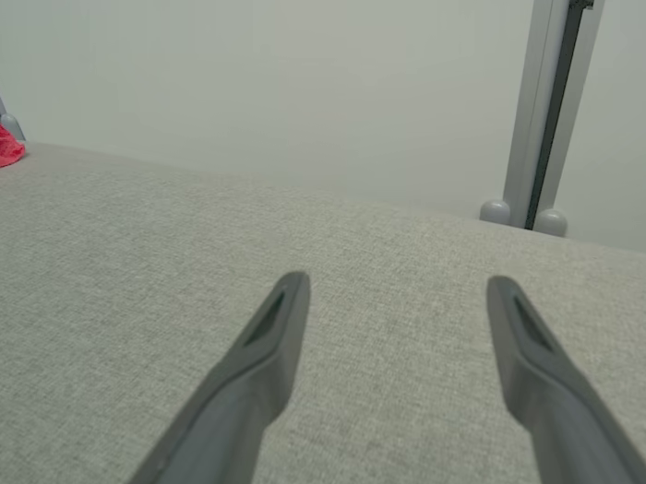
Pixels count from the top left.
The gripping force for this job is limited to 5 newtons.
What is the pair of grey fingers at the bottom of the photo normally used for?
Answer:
Gripping and picking up objects.
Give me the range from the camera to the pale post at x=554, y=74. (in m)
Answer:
0.46
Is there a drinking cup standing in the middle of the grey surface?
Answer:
No, there is no drinking cup on the grey surface.
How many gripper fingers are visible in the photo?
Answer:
Two gripper fingers.
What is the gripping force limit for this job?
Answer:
The gripping force limit is 5 newtons.
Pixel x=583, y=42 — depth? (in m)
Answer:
0.43
